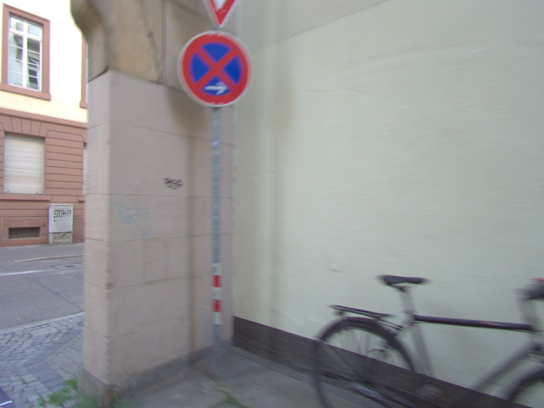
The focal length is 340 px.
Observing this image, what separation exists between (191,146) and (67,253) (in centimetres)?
1090

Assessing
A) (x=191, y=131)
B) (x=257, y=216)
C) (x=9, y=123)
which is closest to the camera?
(x=191, y=131)

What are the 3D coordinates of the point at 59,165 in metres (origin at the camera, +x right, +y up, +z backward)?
(-8.34, 1.45, -12.82)

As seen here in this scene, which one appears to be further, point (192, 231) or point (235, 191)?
point (235, 191)

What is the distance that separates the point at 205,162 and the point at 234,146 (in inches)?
15.8

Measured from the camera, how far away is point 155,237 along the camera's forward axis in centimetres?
1624

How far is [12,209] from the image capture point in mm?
11676

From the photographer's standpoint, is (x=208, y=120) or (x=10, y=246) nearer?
(x=208, y=120)

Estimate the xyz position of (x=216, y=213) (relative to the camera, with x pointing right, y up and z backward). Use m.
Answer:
(-0.55, -0.09, -3.27)

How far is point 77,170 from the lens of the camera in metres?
13.4

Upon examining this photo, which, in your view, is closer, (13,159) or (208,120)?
(208,120)

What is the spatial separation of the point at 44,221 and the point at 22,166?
212 cm

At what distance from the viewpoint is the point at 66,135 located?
13034 mm

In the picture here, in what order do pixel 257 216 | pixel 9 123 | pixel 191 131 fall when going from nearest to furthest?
pixel 191 131, pixel 257 216, pixel 9 123

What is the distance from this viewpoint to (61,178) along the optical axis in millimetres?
12936

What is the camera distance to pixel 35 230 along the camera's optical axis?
40.5 feet

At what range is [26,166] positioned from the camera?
1218 centimetres

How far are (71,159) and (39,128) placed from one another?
154 centimetres

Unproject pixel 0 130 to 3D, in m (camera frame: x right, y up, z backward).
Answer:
(-9.56, 2.50, -11.36)

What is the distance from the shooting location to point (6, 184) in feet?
38.3

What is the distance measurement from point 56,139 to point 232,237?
12.6m

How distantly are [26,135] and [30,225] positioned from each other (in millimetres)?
3215

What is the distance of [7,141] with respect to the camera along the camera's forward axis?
11.7 meters
